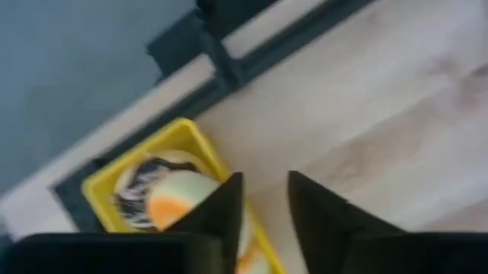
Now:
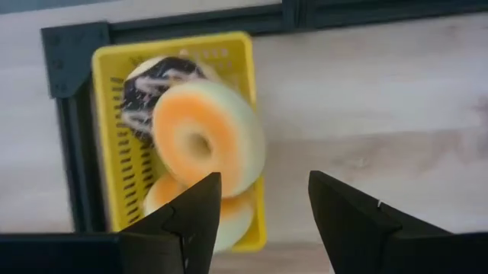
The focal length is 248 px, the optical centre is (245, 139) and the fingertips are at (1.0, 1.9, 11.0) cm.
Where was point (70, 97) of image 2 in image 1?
[91, 228]
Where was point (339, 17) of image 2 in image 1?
[266, 61]
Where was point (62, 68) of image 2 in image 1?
[77, 208]
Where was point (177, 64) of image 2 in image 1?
[147, 168]
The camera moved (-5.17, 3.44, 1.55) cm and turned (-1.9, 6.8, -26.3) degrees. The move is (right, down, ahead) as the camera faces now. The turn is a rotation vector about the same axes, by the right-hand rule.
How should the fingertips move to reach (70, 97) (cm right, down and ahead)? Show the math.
Match in image 1: (91, 228)
Lens distortion: small
With the camera's turn undone = (91, 228) rotated by (1.9, -6.8, 26.3) degrees = (24, 136)
Shift in x = 24 - 70 = -46 px
Pixels from centre = 24 - 245 = -221 px
Depth = (focal length * move right - pixels from centre * move ahead) / shift = (248 * (-5.17) - (-221) * 1.55) / (-46) = (-1282.16 - (-342.55)) / (-46) = -939.61 / (-46) = 20.4 cm
Right of the camera ~ -14.6 cm
Down from the camera ~ -3.5 cm
Offset = (right, down, depth) - fingertips = (-14.6, -3.5, 20.4) - (1.0, 1.9, 11.0) = (-15.6, -5.4, 9.4) cm
Between the fingers? no
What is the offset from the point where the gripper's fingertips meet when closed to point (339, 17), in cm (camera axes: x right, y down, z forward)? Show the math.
Match in image 1: (266, 61)
Lens distortion: small
With the camera's turn undone = (266, 61) rotated by (1.9, -6.8, 26.3) degrees = (272, 64)
Shift in x = 272 - 339 = -67 px
Pixels from centre = 272 - 245 = 27 px
Depth = (focal length * move right - pixels from centre * move ahead) / shift = (248 * (-5.17) - 27 * 1.55) / (-67) = (-1282.16 - 41.85) / (-67) = -1324.01 / (-67) = 19.8 cm
Right of the camera ~ 7.6 cm
Down from the camera ~ -9.8 cm
Offset = (right, down, depth) - fingertips = (7.6, -9.8, 19.8) - (1.0, 1.9, 11.0) = (6.6, -11.7, 8.8) cm
Between the fingers? no
